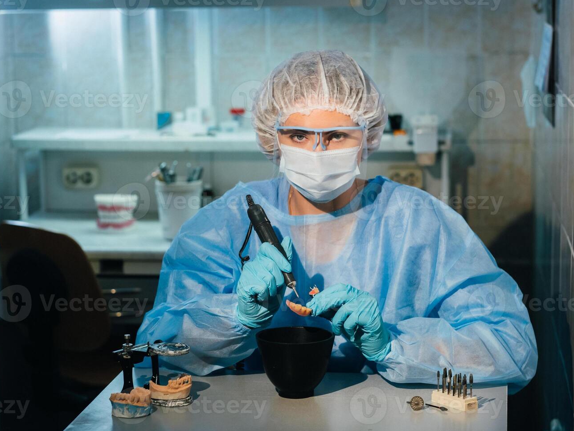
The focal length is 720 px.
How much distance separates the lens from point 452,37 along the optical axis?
9.05ft

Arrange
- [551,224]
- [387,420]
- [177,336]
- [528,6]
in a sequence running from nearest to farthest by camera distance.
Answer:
[387,420] < [177,336] < [551,224] < [528,6]

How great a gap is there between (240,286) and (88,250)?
1.28 metres

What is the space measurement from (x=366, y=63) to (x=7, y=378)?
1811 mm

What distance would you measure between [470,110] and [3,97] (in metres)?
1.83

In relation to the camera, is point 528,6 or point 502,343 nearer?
point 502,343

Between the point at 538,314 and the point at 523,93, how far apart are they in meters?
0.84

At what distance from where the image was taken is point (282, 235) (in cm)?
149

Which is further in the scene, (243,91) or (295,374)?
(243,91)

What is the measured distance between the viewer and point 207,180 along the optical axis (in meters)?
2.90

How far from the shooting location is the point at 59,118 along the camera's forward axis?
9.59 ft

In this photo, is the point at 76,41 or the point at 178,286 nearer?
the point at 178,286

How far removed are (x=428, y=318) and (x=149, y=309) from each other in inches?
52.1

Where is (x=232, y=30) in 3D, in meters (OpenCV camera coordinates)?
(-0.21, -0.72, 2.82)

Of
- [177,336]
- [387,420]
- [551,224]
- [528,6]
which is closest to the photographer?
[387,420]

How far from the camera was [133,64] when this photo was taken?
2856mm

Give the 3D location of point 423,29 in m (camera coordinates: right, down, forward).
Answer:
(0.52, -0.71, 2.77)

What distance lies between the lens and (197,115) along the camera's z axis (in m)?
2.77

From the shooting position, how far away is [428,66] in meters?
2.76

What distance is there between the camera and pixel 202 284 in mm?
1444

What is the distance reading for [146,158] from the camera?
2907 mm

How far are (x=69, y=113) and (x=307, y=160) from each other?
1.78 metres

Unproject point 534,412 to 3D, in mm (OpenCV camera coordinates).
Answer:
(858, 682, 2508)
